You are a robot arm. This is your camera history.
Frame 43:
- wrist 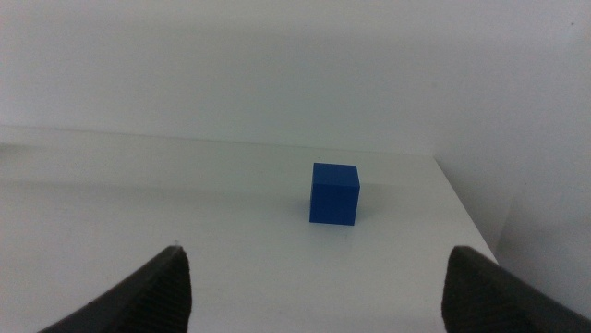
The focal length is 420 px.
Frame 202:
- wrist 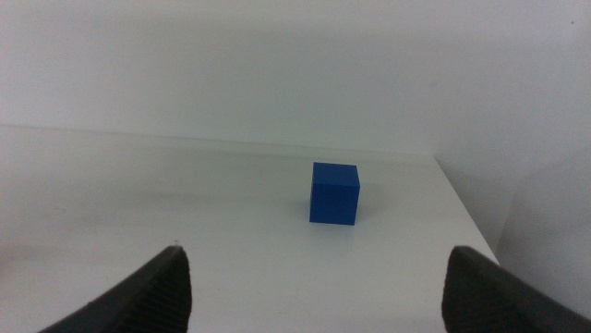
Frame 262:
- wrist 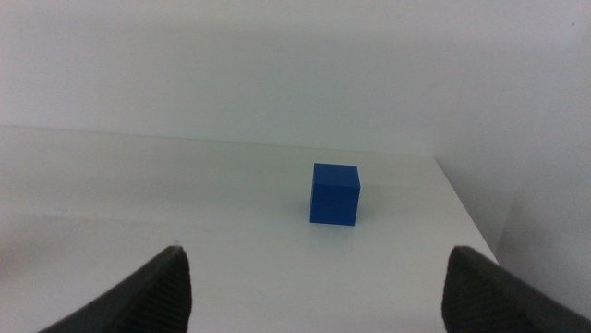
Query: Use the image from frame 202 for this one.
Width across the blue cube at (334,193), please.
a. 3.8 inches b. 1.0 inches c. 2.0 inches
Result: c
